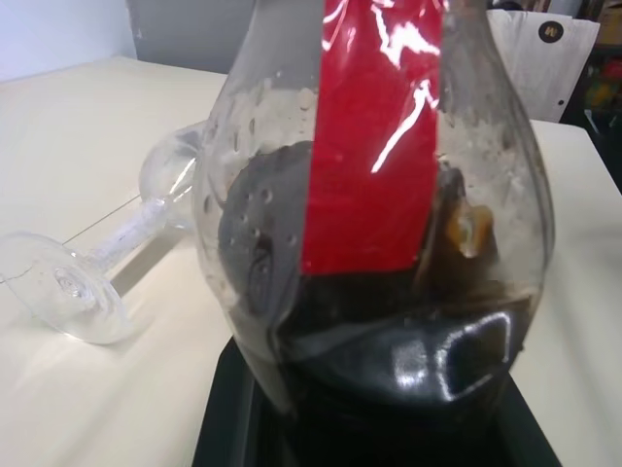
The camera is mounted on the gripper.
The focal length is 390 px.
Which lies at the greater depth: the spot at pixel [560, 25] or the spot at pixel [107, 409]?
The spot at pixel [560, 25]
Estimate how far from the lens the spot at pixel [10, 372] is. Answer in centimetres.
18.6 cm
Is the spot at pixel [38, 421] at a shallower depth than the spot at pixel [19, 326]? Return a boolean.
True
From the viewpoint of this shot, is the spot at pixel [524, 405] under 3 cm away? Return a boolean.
False
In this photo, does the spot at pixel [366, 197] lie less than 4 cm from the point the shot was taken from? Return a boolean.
False
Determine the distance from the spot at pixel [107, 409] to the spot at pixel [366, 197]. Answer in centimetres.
17.3 cm
